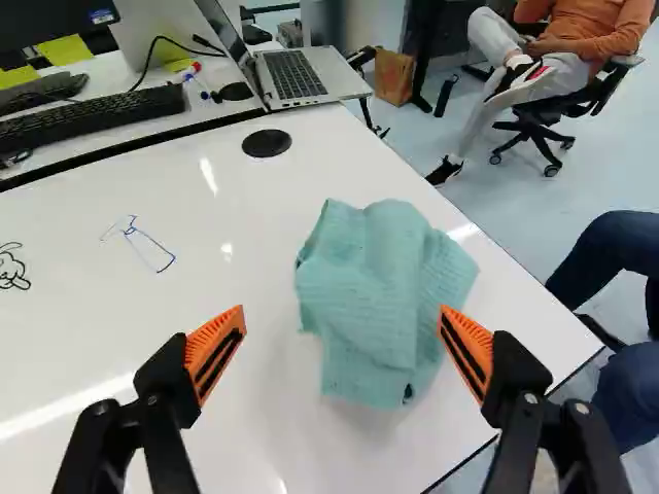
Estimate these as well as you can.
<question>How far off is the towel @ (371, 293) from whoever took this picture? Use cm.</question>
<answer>approx. 22.2 cm</answer>
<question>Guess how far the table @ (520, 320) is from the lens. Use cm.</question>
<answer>approx. 25.8 cm</answer>
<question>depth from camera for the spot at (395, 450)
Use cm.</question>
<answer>approx. 19.7 cm</answer>
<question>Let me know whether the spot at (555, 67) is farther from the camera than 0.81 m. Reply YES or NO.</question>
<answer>YES</answer>
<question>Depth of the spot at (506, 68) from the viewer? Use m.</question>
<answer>approx. 1.105 m</answer>
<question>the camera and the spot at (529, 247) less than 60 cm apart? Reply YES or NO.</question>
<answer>NO</answer>
